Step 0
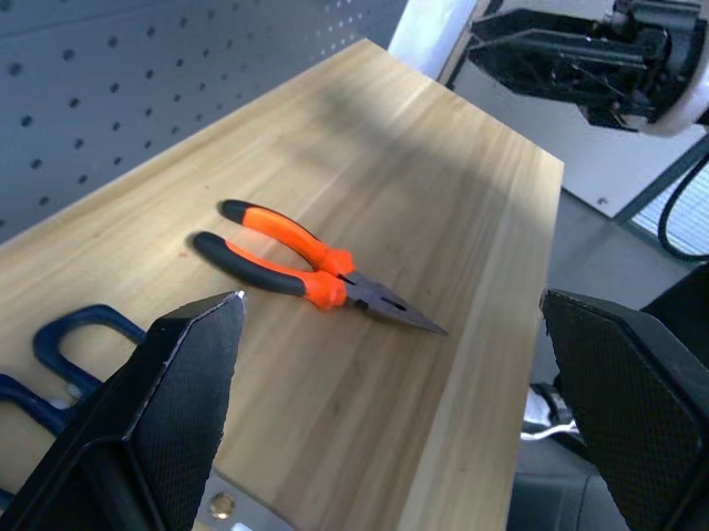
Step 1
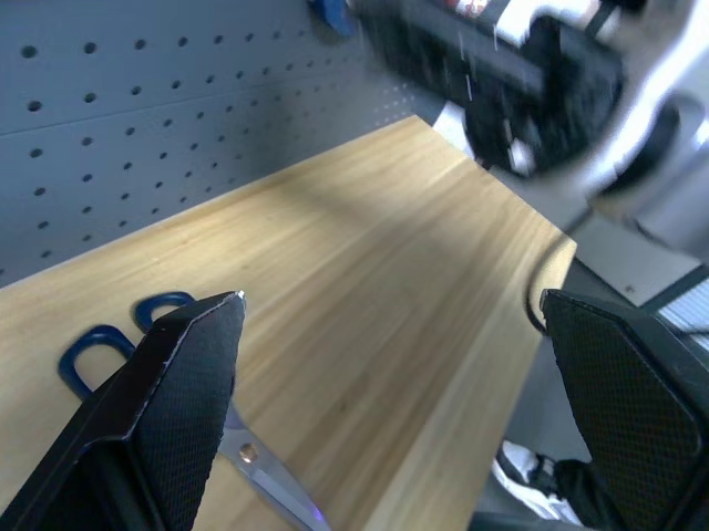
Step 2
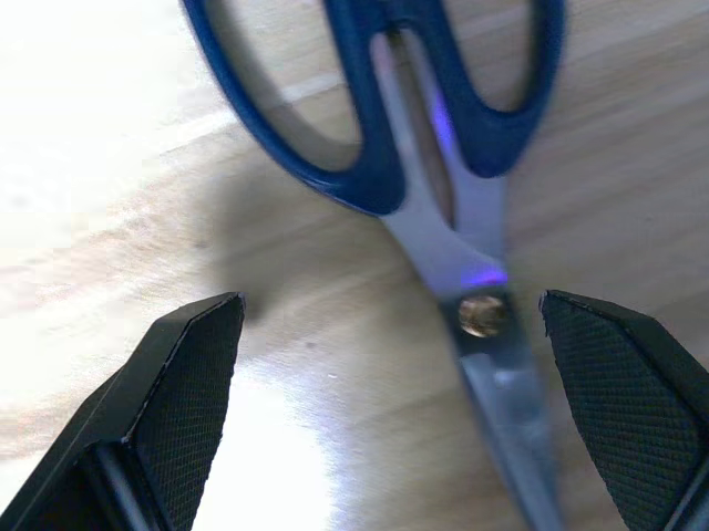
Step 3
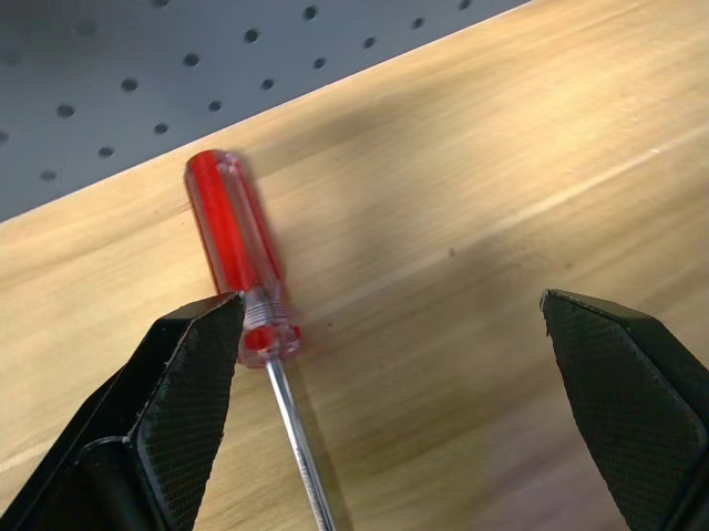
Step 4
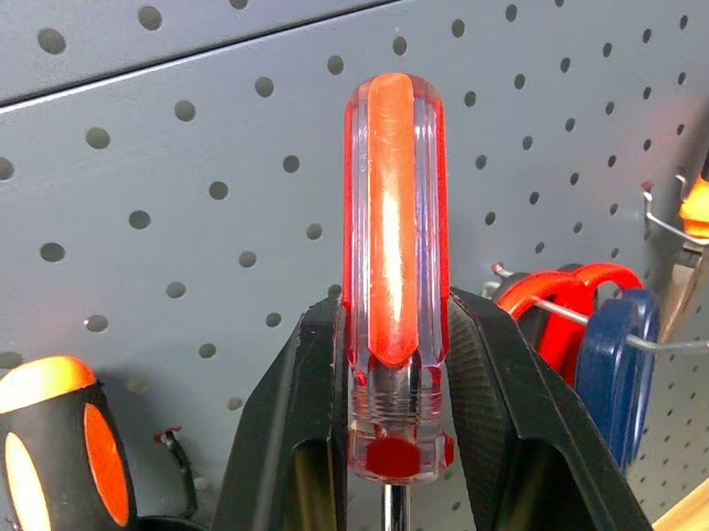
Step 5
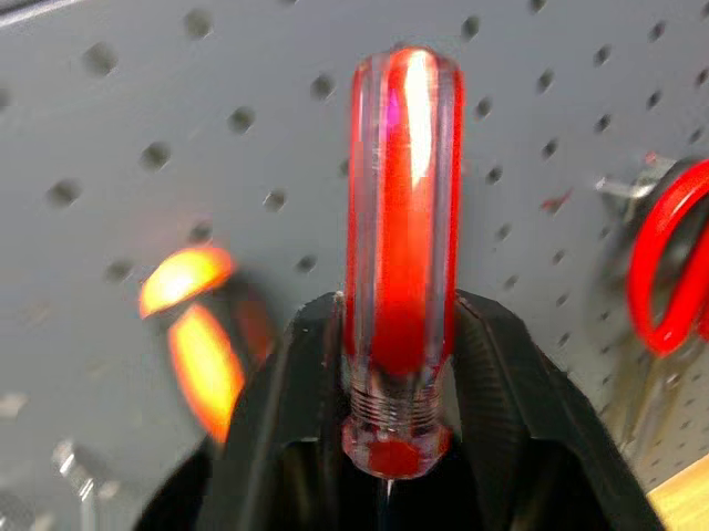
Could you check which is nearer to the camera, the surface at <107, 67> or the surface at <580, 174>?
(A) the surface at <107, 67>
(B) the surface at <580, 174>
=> A
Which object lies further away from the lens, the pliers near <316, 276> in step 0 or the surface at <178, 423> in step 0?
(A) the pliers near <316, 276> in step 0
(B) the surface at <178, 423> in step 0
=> A
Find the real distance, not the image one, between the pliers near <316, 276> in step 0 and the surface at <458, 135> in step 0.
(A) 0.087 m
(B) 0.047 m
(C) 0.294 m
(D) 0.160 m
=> C
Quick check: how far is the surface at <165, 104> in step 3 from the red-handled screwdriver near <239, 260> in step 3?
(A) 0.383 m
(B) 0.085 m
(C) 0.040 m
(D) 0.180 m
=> B
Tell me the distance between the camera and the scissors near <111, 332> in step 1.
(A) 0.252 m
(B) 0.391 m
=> A
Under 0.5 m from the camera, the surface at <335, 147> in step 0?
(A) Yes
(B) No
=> A
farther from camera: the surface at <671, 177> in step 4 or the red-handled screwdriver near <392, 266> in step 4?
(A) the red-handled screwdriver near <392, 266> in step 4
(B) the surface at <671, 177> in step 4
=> B
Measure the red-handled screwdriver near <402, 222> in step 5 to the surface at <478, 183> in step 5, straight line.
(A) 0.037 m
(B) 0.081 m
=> B
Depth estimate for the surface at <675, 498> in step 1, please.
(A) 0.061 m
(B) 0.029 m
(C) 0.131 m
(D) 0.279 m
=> A
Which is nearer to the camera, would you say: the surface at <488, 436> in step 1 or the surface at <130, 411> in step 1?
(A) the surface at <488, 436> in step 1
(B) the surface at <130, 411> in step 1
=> B
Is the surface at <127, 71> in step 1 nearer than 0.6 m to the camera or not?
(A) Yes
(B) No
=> A
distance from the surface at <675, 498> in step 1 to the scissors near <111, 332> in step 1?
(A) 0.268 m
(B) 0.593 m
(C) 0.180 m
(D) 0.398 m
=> A
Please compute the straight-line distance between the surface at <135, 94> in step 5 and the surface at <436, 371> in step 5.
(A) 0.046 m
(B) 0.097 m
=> B
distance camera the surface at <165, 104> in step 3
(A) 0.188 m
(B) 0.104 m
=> A
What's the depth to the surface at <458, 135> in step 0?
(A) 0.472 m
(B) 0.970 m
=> A
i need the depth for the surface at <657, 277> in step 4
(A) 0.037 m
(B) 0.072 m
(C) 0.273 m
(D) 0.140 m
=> C
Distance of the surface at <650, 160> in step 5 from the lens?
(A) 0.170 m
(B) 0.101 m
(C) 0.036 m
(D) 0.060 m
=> A
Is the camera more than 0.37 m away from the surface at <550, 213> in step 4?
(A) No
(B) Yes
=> A
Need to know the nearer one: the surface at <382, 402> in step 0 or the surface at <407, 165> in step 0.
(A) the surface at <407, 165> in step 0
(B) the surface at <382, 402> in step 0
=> B
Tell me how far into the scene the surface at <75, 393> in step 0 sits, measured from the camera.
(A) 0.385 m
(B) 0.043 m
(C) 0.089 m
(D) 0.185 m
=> D
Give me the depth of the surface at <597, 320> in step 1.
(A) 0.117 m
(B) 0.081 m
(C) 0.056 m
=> B
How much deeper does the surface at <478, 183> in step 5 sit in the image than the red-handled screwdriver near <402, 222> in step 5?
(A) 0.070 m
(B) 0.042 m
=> A
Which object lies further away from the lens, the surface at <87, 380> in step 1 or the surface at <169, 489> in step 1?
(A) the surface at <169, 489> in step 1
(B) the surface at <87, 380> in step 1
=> B
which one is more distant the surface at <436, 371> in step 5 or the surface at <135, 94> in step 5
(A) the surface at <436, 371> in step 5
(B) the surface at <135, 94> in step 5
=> B
